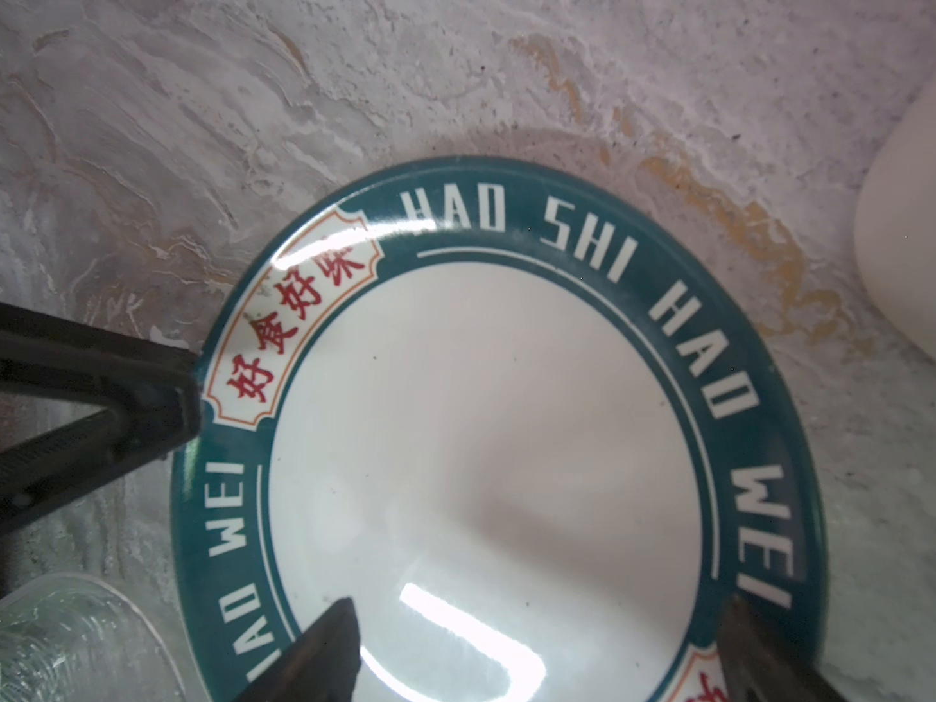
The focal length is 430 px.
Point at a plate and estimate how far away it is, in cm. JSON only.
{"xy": [500, 445], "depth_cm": 12.0}
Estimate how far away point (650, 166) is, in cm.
11.6
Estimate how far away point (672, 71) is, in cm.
11.5
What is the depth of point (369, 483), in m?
0.132
